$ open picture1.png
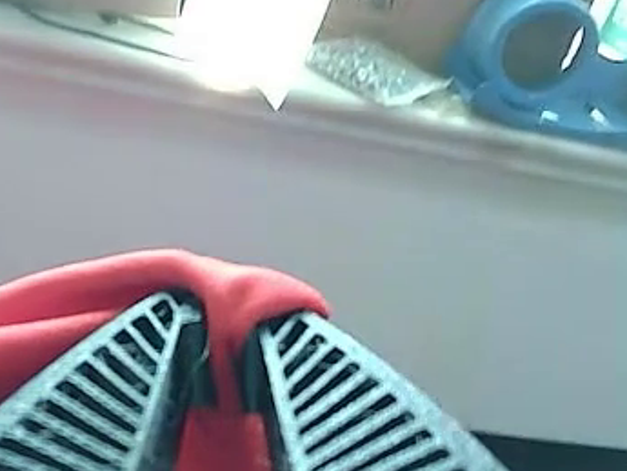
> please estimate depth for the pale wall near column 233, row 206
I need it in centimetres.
54.0cm
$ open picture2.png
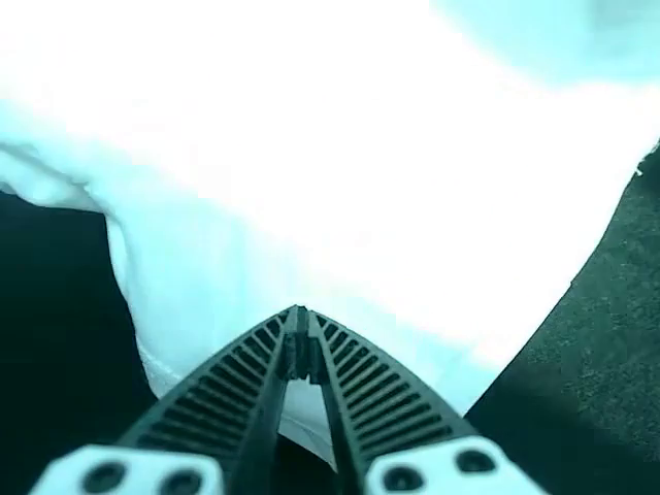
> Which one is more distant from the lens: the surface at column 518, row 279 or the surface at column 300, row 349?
the surface at column 518, row 279
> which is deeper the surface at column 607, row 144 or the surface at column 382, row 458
the surface at column 607, row 144
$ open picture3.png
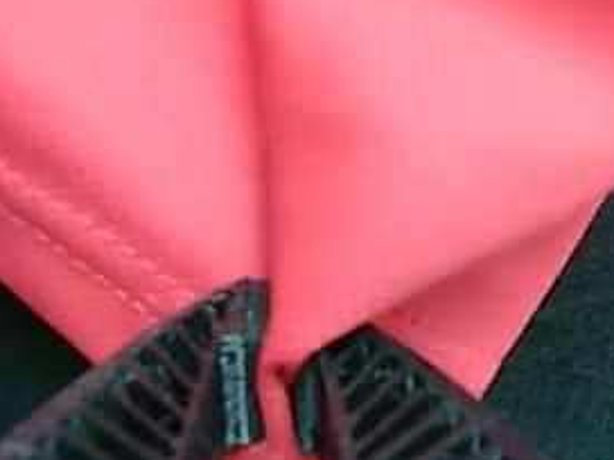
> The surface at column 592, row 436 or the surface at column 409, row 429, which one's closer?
the surface at column 409, row 429
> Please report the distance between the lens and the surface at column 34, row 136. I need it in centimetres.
13.8cm
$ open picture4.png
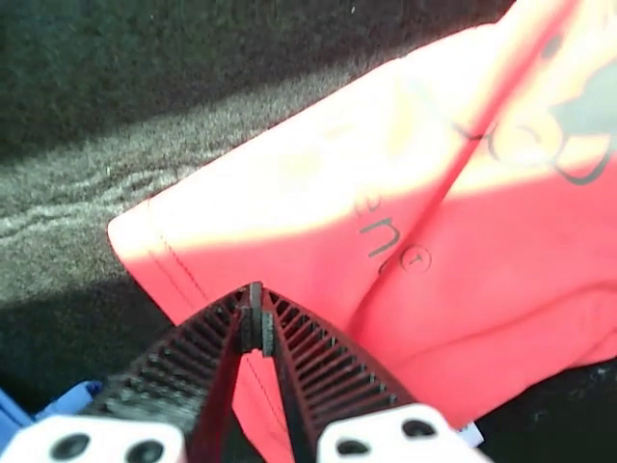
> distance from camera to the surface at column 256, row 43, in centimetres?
16.2cm
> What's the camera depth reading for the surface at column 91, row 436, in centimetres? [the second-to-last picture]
10.4cm
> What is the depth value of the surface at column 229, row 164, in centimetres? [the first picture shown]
52.3cm
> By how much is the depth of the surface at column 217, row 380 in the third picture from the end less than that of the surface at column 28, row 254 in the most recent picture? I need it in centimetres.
8.6cm
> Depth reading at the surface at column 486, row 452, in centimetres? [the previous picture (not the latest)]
10.1cm
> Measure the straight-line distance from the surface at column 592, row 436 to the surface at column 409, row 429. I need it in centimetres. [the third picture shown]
8.2cm
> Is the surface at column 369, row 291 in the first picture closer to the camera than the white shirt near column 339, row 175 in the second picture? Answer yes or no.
no
